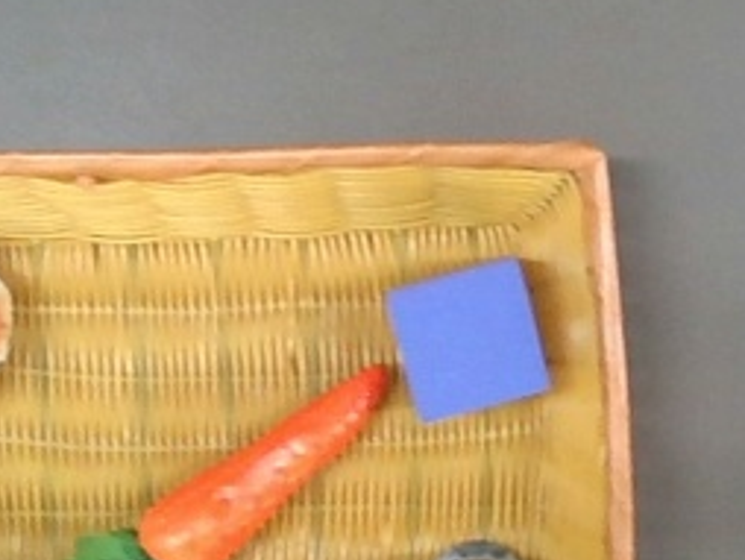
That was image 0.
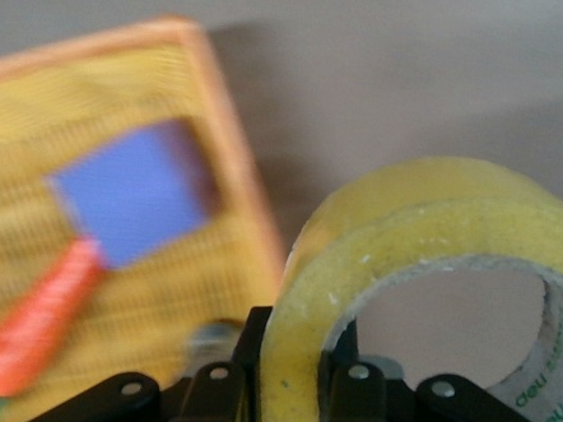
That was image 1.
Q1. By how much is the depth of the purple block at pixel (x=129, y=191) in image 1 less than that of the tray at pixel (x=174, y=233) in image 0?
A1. 0.282 m

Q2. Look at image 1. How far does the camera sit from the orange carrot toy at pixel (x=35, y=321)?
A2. About 0.307 m

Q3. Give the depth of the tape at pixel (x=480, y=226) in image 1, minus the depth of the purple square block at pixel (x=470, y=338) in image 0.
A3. -0.384 m

